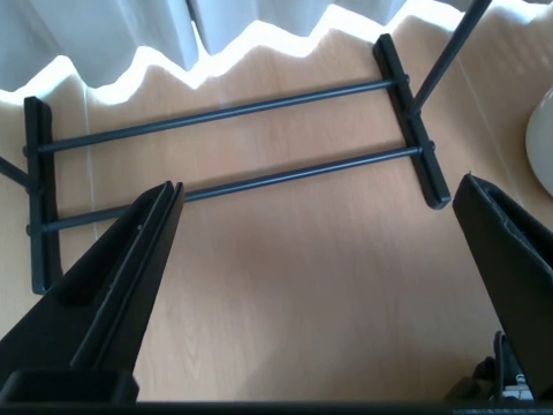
Operator: Depth of point (247,105) from the viewer, in m? A rough figure will do.
Robot: 0.80 meters
Operator: what depth is point (530,198) at
Measure in m. A rough figure will do.
Robot: 0.74 meters
Operator: Along the viewing direction, how far away is point (95,127), in m? A rough figure will do.
Robot: 0.81 meters
